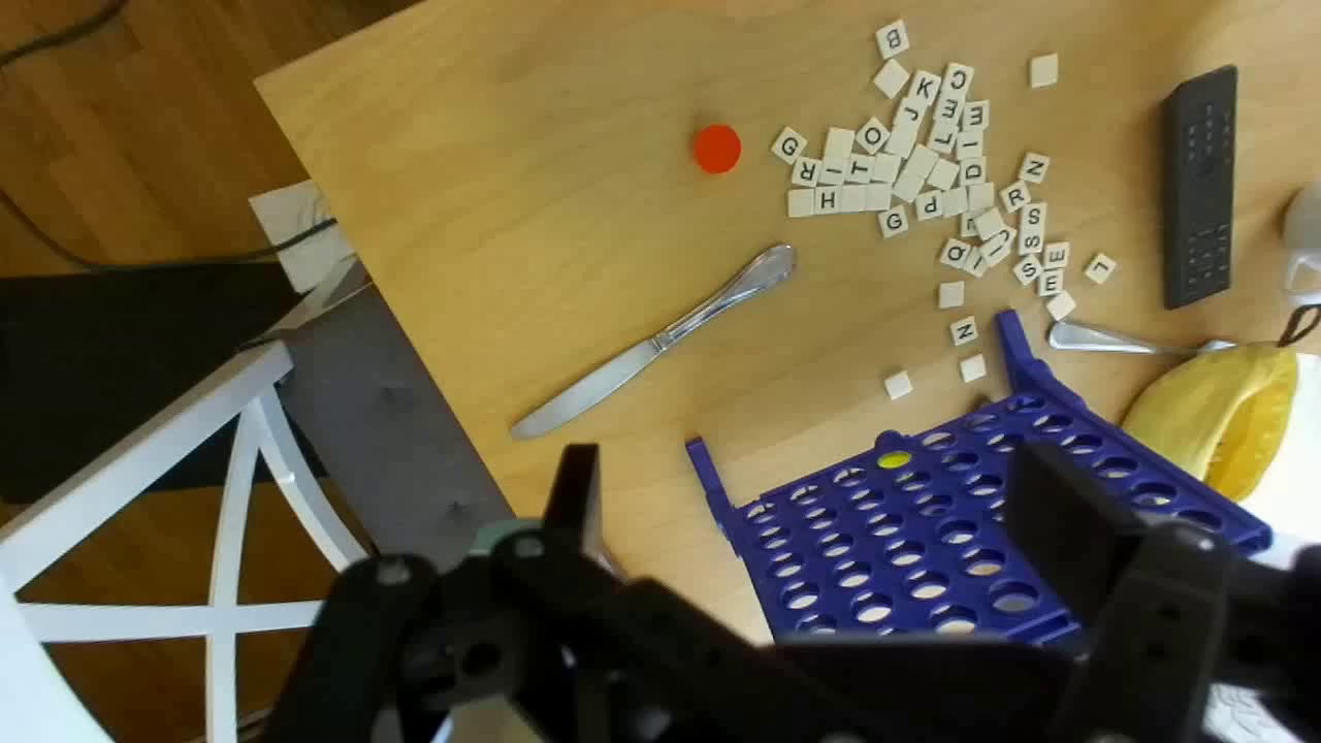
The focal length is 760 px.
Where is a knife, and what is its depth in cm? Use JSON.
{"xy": [662, 342], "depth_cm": 56.0}
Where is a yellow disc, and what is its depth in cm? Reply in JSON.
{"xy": [894, 460], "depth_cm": 55.7}
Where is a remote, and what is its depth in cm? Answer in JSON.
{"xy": [1200, 186], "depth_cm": 55.7}
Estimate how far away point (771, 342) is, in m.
0.579
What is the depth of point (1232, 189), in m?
0.562
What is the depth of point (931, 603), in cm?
42.8
